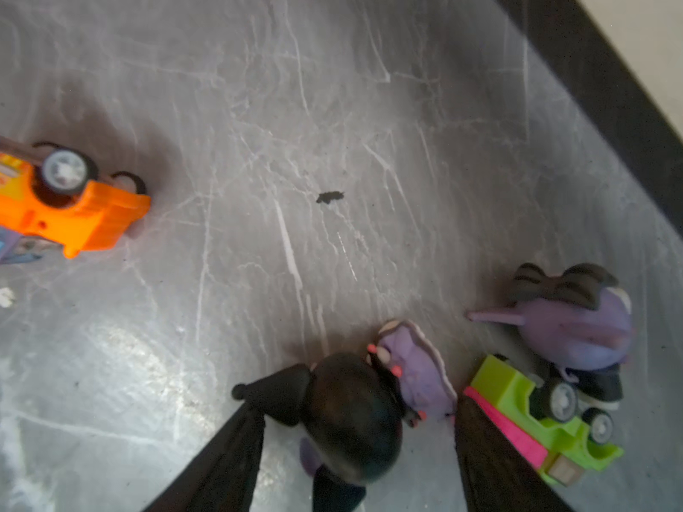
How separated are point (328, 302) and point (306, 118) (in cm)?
6.8

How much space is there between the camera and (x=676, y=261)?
0.14 meters

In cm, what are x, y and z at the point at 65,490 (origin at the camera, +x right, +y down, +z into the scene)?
(-9.0, 7.3, 10.2)

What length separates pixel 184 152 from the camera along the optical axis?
106 mm

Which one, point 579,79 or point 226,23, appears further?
point 579,79

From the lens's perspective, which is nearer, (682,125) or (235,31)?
(682,125)

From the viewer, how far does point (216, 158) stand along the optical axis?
4.24 inches

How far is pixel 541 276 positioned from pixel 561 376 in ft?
0.12

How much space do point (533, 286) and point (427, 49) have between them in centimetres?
10.1

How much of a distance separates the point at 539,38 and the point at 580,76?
26mm

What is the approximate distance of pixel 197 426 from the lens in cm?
10.7

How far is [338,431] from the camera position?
8.8 centimetres

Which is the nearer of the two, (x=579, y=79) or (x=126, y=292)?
(x=126, y=292)

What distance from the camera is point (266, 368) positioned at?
110mm

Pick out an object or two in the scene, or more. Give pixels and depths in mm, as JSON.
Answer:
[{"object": "purple figurine", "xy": [578, 327], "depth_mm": 91}, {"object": "floor", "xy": [267, 132], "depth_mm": 110}, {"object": "black-headed figurine", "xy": [352, 426], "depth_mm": 88}, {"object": "green-and-pink car", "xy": [538, 412], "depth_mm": 96}]

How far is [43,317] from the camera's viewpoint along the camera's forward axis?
0.331 ft

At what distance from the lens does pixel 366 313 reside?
115mm

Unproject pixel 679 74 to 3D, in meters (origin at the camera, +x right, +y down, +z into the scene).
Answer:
(0.085, -0.043, 0.067)
